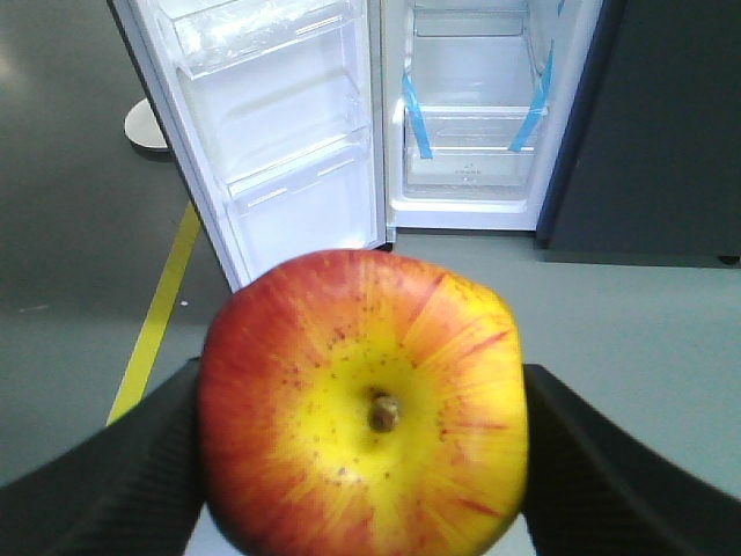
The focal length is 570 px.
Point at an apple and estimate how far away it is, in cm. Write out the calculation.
Position in the image: (364, 411)
Opposite edges: (198, 403), (525, 403)
Apparent size = 525 - 198 = 327 px
Actual size ~ 5.6 cm
Depth = focal length * actual size / apparent size = 570 * 5.6 / 327 = 9.8 cm
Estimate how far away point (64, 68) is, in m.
1.985
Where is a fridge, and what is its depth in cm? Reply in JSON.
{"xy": [328, 124], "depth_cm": 100.4}
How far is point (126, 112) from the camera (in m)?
1.819
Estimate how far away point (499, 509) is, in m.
0.075
